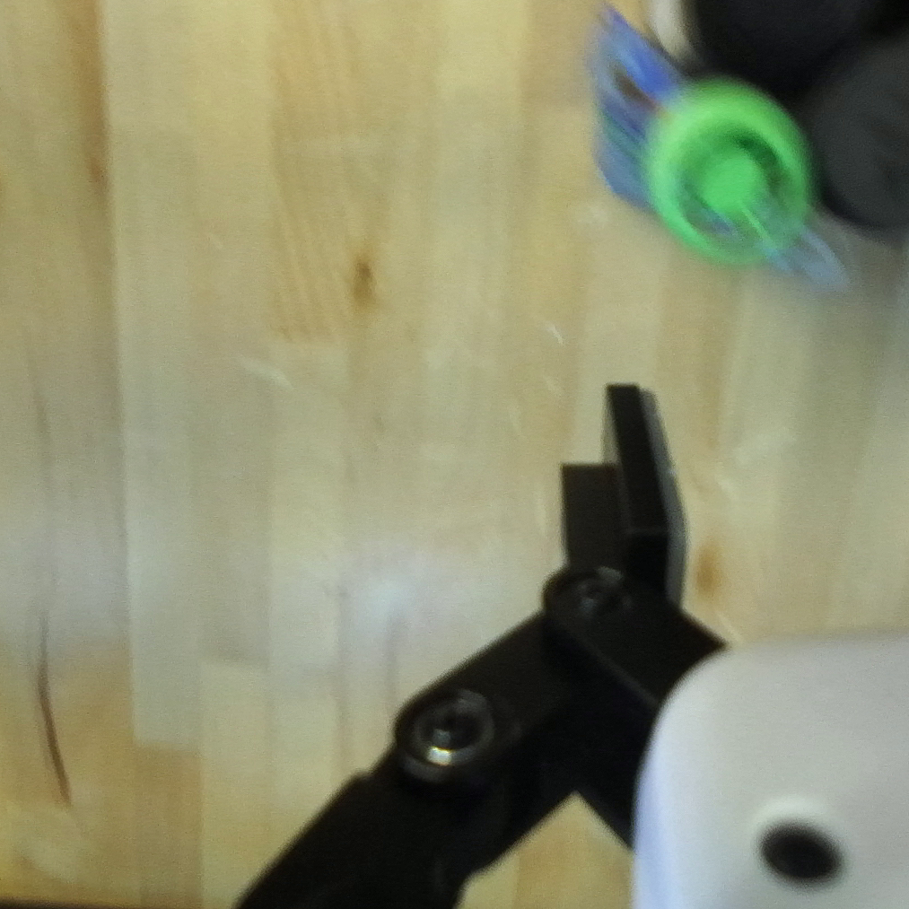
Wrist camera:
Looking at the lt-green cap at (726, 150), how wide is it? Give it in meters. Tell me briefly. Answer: Edge to edge, the lt-green cap at (726, 150) spans 0.037 meters.
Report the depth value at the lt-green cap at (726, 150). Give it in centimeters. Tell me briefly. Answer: The z-distance from the camera to the lt-green cap at (726, 150) is 18.3 centimeters.
